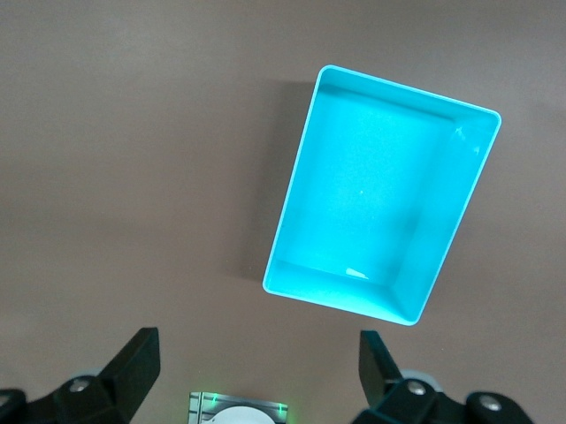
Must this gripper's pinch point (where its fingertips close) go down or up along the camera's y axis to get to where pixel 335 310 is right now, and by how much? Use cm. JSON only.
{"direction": "down", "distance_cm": 11.6}

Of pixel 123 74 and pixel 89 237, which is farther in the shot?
pixel 89 237

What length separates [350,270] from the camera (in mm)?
595

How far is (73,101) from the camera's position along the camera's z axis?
1.711 feet

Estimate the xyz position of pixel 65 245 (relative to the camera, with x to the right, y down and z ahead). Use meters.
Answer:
(-0.380, 0.055, 0.588)

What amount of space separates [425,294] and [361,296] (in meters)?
0.103

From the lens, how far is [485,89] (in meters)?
0.510

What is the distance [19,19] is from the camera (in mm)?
491

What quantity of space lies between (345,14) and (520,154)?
0.347 metres

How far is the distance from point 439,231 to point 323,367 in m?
0.350

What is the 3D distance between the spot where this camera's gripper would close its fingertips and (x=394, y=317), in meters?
0.378

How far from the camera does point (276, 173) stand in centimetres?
55.0

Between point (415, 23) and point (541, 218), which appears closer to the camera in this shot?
point (415, 23)

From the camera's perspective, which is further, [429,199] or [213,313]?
[213,313]

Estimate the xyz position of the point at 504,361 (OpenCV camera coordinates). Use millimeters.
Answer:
(417, 282, 643)

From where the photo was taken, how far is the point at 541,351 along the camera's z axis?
2.085ft

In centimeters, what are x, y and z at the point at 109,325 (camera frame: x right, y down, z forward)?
(-32.7, 20.9, 63.2)

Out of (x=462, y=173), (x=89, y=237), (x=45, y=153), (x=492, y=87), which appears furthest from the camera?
(x=89, y=237)

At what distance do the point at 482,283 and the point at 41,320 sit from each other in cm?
80.6

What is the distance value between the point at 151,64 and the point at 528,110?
57.4cm

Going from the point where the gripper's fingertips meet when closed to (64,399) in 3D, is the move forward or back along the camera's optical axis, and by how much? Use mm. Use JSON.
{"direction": "back", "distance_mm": 65}

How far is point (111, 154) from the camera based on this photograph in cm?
54.4

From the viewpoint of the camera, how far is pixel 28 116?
1.732 feet

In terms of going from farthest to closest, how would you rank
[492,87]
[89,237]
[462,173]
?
[89,237] > [492,87] > [462,173]

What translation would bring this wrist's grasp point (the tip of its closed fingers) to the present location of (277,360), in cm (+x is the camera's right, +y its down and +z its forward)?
(-0.4, 22.1, 48.5)

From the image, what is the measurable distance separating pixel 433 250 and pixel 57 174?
23.55 inches

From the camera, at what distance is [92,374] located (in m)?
0.661
